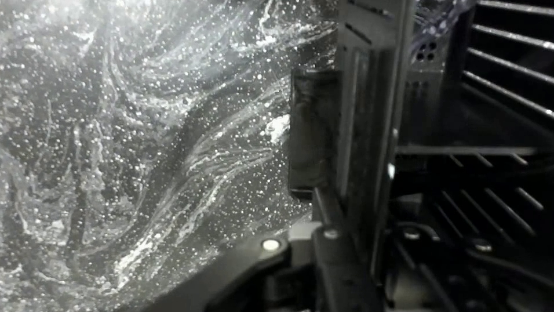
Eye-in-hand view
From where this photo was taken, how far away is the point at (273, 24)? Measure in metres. Roughly 0.274 m.
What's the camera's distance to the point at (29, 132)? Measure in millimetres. 286 mm from the camera.
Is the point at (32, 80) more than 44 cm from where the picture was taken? no
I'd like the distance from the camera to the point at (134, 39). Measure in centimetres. I'd say 27.0 cm.
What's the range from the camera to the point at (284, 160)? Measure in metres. Depth: 0.311 m.
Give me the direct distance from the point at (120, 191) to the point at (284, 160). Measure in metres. 0.122 m
